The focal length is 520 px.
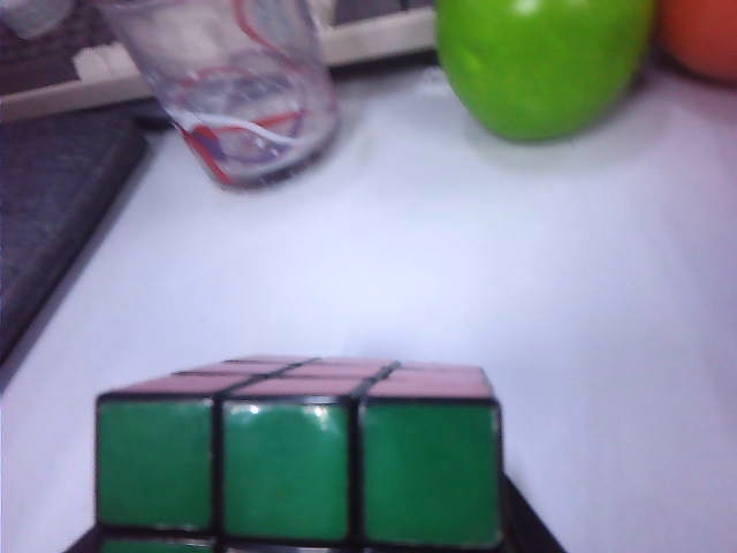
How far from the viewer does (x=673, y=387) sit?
142 millimetres

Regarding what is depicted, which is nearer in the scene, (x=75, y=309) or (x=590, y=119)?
(x=590, y=119)

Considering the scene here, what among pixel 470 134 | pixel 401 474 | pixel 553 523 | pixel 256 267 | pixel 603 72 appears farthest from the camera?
pixel 470 134

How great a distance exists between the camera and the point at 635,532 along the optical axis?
122mm

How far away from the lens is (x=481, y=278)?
183 millimetres

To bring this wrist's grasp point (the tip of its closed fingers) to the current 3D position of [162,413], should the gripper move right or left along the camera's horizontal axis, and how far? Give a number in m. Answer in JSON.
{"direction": "left", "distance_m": 0.021}

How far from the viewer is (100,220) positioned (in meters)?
0.263

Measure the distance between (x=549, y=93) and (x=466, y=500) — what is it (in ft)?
0.535

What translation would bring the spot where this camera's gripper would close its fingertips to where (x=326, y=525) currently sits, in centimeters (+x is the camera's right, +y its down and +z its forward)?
(0.2, -0.3, -2.5)

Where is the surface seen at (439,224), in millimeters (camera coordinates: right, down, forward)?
(25, -20, 207)

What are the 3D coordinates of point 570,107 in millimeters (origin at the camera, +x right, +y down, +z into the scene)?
(72, -62, 195)

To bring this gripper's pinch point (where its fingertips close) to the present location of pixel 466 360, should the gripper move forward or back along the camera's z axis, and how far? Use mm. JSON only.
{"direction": "forward", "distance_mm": 67}

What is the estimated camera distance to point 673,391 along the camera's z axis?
14.1cm

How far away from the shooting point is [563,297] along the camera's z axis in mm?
169

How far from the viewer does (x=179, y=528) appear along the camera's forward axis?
0.075 metres

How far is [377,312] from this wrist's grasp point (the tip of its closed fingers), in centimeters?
9.2

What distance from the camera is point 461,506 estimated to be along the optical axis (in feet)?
0.223

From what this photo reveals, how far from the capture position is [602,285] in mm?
169

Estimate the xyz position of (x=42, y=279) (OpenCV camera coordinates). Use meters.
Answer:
(-0.143, 0.002, 0.227)

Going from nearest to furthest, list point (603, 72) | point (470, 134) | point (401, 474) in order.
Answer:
point (401, 474), point (603, 72), point (470, 134)

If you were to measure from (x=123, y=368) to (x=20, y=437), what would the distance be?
0.040 metres

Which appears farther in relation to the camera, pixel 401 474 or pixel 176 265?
pixel 176 265

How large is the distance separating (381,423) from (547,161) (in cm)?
17.4

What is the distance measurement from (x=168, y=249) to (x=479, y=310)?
0.476ft

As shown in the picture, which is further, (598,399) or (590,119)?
(590,119)

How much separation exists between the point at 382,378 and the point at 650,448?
0.081 meters

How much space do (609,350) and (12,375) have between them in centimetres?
21.8
